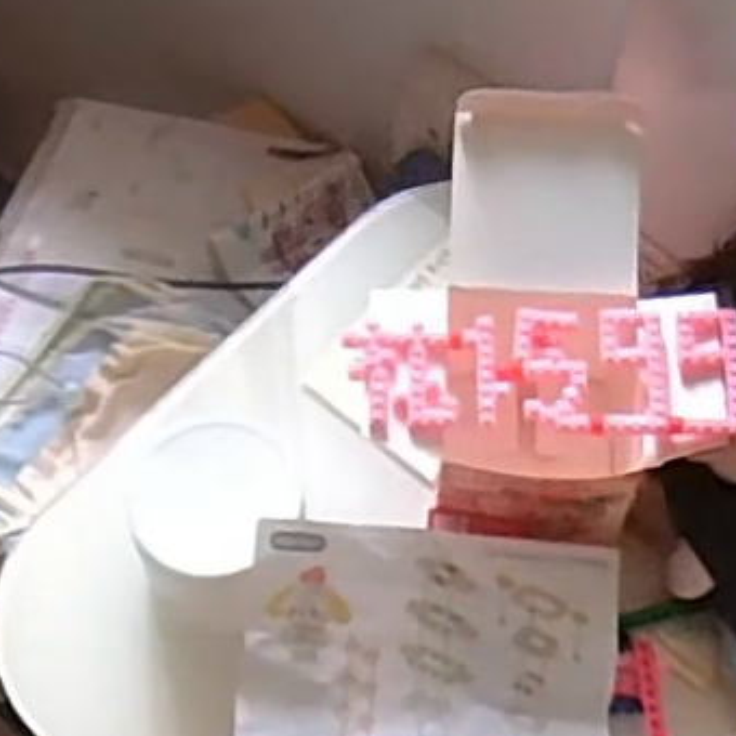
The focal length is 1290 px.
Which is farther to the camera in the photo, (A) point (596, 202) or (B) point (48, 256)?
(B) point (48, 256)

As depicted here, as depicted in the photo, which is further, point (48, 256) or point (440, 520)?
point (48, 256)

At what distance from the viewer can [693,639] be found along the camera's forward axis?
0.602 m

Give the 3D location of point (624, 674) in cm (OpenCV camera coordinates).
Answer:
(11.7, 14.0, 58.3)

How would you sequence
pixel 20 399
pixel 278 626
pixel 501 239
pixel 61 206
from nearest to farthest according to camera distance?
pixel 278 626 → pixel 501 239 → pixel 20 399 → pixel 61 206

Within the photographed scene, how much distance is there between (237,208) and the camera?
0.943 meters

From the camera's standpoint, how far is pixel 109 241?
0.921m

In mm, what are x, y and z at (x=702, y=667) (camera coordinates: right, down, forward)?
(157, 141, 601)

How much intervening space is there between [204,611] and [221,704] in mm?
40

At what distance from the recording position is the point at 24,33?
4.521ft

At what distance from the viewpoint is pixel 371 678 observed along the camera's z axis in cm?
56.9

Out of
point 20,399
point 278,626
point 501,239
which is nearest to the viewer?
point 278,626

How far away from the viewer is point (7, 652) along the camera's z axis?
0.604 metres

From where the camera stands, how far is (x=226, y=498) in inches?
22.00

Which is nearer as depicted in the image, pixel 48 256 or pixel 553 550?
pixel 553 550

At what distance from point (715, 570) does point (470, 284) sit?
17.5 cm

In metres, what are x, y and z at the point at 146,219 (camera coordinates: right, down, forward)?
(-0.160, -0.107, 0.939)

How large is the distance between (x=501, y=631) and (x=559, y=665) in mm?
31

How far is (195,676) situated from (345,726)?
0.070m

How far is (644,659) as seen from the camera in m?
0.585

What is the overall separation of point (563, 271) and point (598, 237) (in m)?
0.024

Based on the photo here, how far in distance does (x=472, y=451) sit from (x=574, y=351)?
84 millimetres

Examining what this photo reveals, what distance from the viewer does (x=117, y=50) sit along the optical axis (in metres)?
1.321
